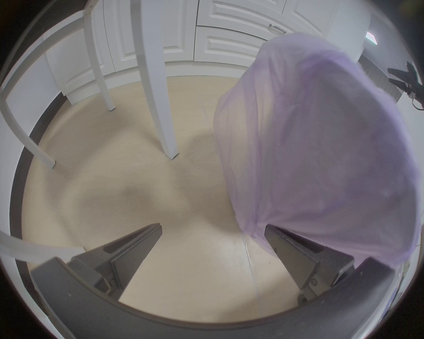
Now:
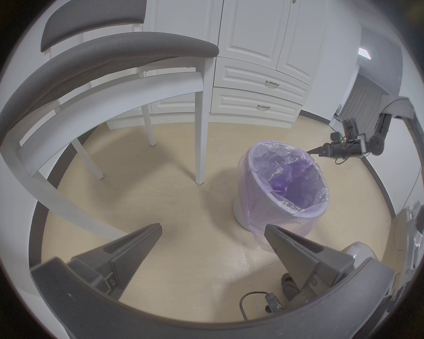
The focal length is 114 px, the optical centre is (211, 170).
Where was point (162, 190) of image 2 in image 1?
[114, 173]
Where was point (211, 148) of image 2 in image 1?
[193, 103]
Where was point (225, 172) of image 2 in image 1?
[214, 136]
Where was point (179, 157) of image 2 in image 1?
[145, 118]
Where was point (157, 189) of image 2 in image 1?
[108, 171]
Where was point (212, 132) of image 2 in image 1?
[197, 85]
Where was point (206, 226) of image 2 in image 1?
[183, 234]
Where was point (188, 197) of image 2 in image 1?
[151, 182]
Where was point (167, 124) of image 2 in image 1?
[137, 82]
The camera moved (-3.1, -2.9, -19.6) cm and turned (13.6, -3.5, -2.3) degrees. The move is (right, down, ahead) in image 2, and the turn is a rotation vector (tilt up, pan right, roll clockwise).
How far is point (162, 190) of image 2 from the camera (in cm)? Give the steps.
In image 1: (114, 173)
Lens distortion: too large to triangulate
Depth: about 43.2 cm
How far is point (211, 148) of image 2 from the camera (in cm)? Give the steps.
In image 1: (193, 103)
Lens distortion: too large to triangulate
Depth: about 62.8 cm
